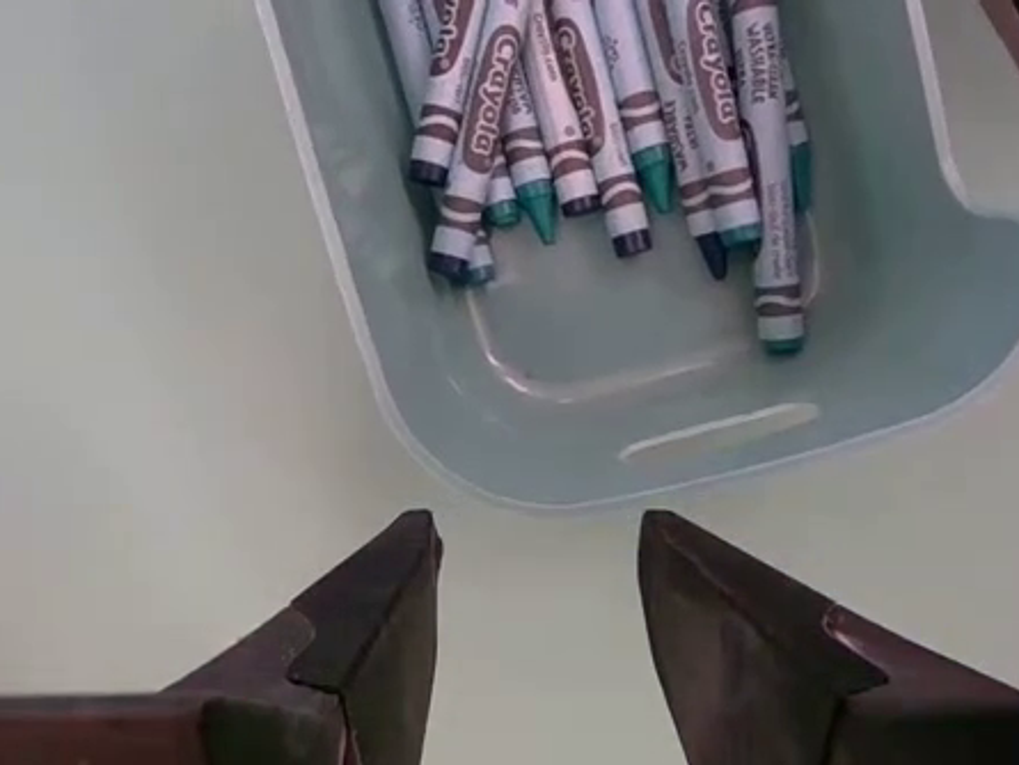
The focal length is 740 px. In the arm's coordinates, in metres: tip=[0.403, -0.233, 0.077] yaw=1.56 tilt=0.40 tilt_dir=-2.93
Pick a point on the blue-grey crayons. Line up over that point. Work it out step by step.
Blue-grey crayons: at (601, 115)
Going straight down, the gripper lands at: (539, 510)
Gap right in the picture ≈ 0.014 m
Gap up in the picture ≈ 0.084 m
Picture right, in the arm's axes = (cos(yaw), sin(yaw)) = (cos(1.56), sin(1.56)) = (0.011, 1.000)
Picture up, in the arm's axes = (-sin(yaw), cos(yaw)) = (-1.000, 0.011)
Move = gap right × picture right + gap up × picture up = 0.014 × (0.011, 1.000) + 0.084 × (-1.000, 0.011) = (-0.084, 0.015) m
Target = tip + move = (0.403, -0.233) + (-0.084, 0.015) = (0.319, -0.218) m
Distance to move = √((-0.084)² + 0.015²) = 0.085 m
Lined up before the move (within 0.02 m)? 0.085 ≥ 0.02, so no
